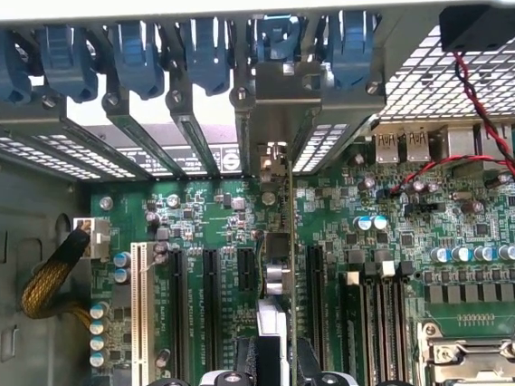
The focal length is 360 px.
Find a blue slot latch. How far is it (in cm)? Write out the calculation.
Position in the image: (205, 47)
Opposite edges: (186, 58), (225, 54)
Span in pixels = √((225 - 186)² + (58 - 54)²) = 39 px
True span ≈ 1.1 cm
Distance from the camera = focal length × true span / span in pixels = 360 × 1.1 / 39 = 10.2 cm
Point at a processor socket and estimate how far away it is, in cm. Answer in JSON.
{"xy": [481, 383], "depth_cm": 20.1}
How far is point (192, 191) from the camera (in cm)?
22.1
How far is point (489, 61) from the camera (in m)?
0.126
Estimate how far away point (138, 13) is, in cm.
7.1
